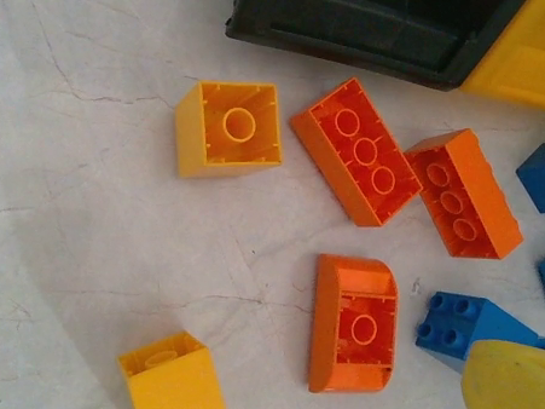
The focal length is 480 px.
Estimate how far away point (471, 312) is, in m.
0.22
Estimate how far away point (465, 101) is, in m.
0.27
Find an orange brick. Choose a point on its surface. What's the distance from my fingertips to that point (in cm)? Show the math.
Where the fingertips would meet: pixel (225, 367), depth ≈ 9.3 cm
Orange brick: pixel (463, 197), depth ≈ 23.1 cm
Forward = object depth - fingertip depth = 23.1 - 9.3 = 13.8 cm
Right of the fingertips ≈ 11.7 cm
Down from the fingertips ≈ -3.0 cm
Straight-line distance = √(forward² + right² + down²) = √(13.8² + 11.7² + (-3.0)²) = 18.3 cm
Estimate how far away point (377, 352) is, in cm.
21.5
